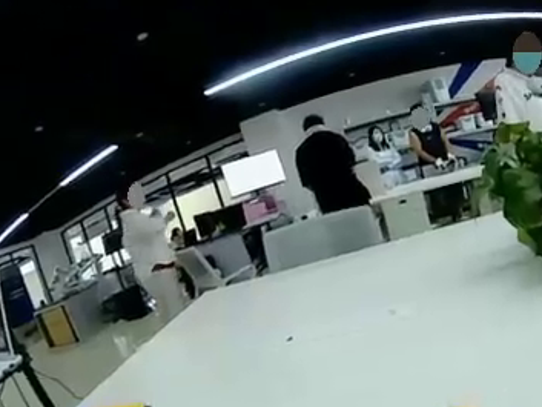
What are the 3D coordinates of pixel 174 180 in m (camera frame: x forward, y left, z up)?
(5.107, 1.575, 0.404)

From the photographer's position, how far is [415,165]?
146.14 inches

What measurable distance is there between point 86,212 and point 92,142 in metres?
1.680

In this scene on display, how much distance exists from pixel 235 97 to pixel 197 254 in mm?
2850

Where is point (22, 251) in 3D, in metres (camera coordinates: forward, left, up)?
(4.633, 4.638, -0.658)

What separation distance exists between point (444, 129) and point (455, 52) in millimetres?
1299

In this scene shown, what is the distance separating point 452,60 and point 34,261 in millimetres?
7755

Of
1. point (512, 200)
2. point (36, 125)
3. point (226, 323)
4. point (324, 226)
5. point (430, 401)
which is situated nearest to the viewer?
point (430, 401)

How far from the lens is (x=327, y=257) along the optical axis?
1189 mm

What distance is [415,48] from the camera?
13.094 feet

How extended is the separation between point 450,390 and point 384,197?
8.033 ft

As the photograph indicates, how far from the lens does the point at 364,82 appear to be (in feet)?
14.248

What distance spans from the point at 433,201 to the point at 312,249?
256.2 centimetres

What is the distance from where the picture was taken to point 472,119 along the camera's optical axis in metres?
3.906

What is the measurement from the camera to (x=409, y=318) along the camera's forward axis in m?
0.512

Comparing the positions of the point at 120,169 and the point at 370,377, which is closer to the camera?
the point at 370,377

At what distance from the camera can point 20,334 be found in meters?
3.945

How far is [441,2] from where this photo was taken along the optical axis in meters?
2.869

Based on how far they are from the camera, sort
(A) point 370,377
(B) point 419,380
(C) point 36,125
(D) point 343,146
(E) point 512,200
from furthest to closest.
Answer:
(C) point 36,125 → (D) point 343,146 → (E) point 512,200 → (A) point 370,377 → (B) point 419,380

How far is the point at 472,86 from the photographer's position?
3.940 metres

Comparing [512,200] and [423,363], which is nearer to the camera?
[423,363]

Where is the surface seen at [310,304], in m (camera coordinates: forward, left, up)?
(0.759, -0.097, -0.248)

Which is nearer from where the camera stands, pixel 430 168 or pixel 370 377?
pixel 370 377
